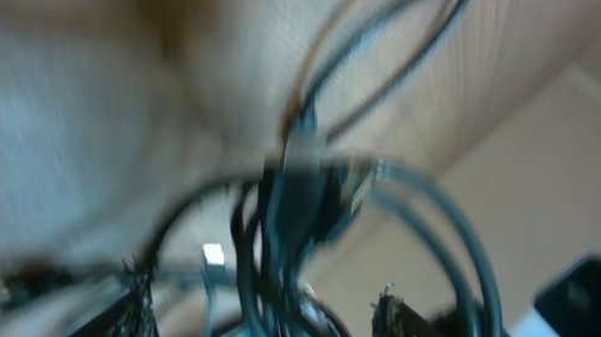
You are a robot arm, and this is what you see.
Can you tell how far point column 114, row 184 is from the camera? 0.153 m
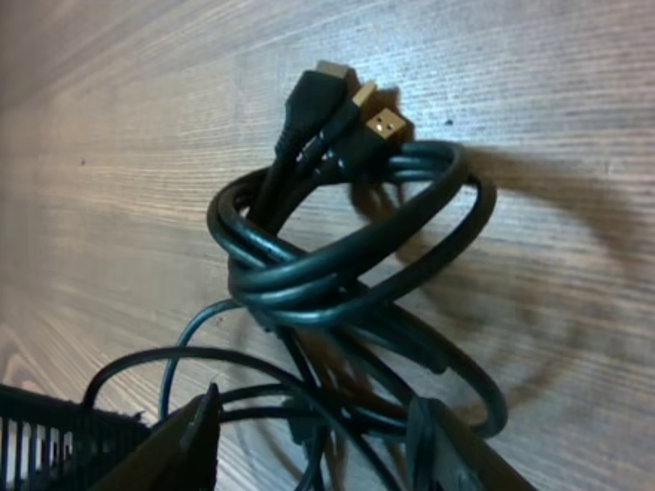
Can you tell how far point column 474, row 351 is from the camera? 0.176 m
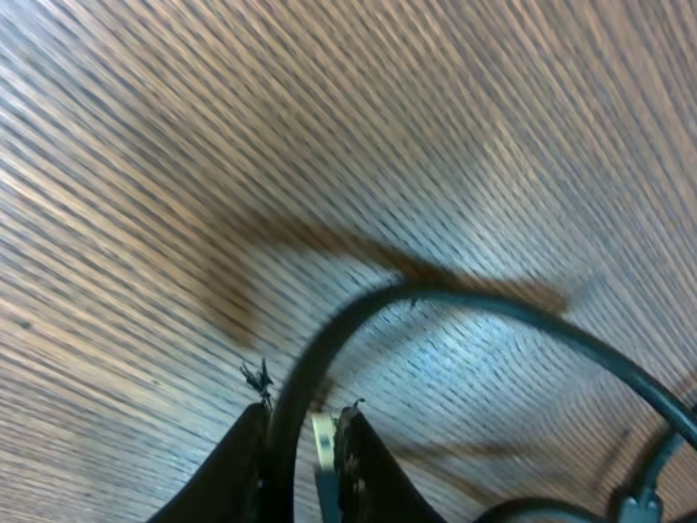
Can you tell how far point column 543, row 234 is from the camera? 0.114 m
